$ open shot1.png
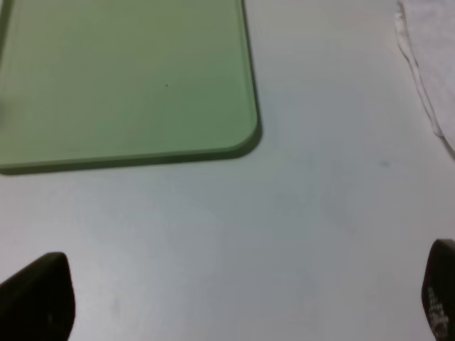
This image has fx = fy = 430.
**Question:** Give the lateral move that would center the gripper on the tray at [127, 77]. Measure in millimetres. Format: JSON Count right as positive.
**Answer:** {"right_mm": -105}

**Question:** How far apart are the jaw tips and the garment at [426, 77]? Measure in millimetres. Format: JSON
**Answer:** {"result_mm": 375}

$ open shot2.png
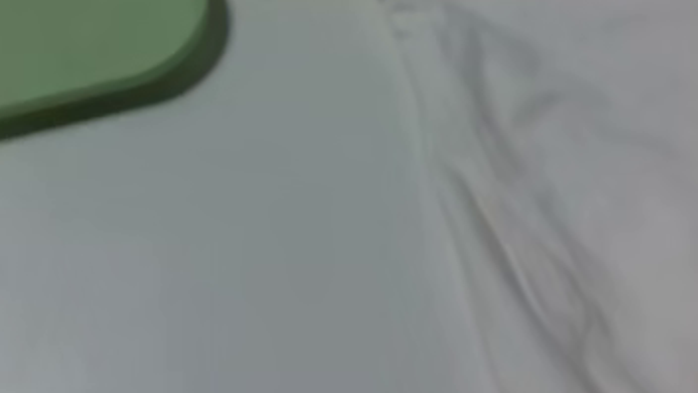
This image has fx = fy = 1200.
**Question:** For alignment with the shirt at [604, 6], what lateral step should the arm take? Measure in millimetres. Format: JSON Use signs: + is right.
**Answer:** {"right_mm": 117}

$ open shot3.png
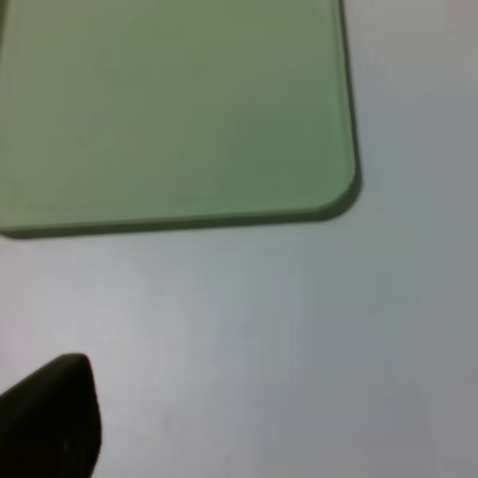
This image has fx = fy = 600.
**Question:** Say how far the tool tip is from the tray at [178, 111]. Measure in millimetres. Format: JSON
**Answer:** {"result_mm": 349}

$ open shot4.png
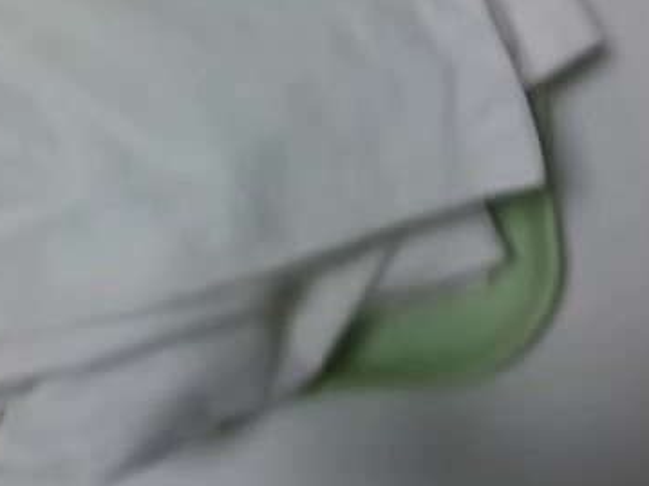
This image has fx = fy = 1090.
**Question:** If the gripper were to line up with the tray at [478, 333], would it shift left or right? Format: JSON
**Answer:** {"result": "right"}

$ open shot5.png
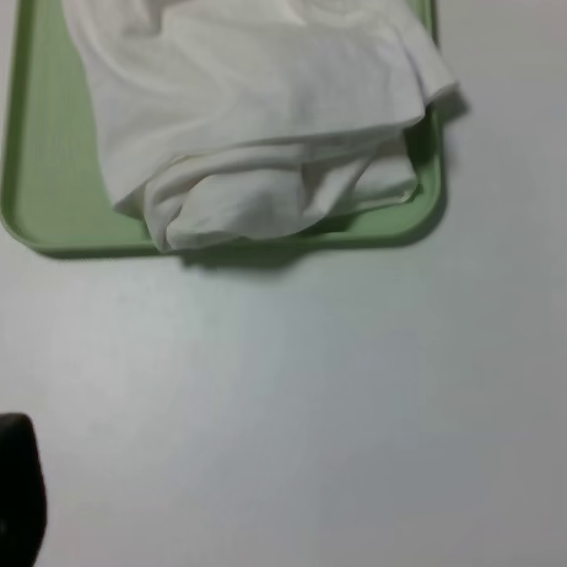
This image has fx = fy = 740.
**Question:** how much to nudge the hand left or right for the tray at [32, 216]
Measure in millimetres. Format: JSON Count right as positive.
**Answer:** {"right_mm": -174}

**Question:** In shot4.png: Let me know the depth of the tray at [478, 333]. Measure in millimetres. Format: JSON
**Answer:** {"result_mm": 294}

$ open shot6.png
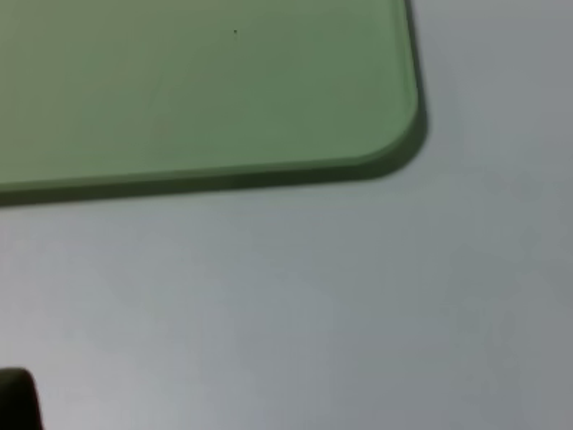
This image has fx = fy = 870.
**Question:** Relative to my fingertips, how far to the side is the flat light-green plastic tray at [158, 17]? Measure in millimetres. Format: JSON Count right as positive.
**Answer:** {"right_mm": -104}

